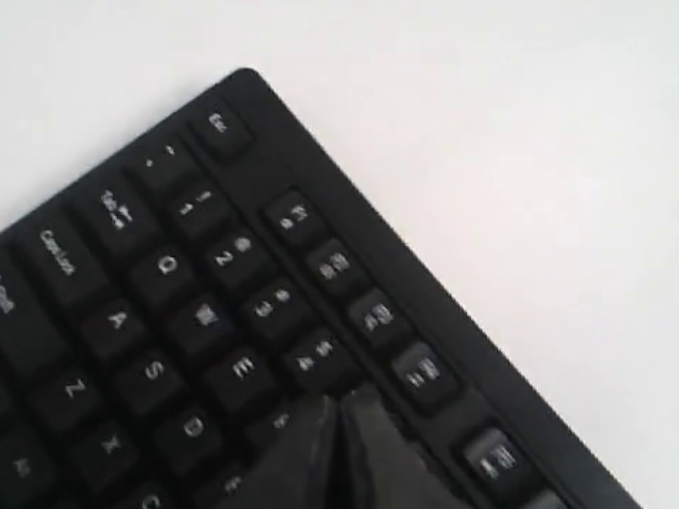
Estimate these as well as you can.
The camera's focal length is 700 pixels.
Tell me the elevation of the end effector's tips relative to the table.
7.6 centimeters.
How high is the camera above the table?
20.1 centimeters.
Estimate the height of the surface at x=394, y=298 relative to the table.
2.1 centimeters.
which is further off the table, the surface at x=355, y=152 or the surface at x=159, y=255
The surface at x=159, y=255.
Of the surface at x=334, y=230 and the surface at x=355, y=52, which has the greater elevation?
The surface at x=334, y=230.
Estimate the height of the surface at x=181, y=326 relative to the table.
2.0 centimeters.
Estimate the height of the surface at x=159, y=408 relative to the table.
1.9 centimeters.
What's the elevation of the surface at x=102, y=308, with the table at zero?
1.9 centimeters.
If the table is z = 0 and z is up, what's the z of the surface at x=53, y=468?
1.7 centimeters.
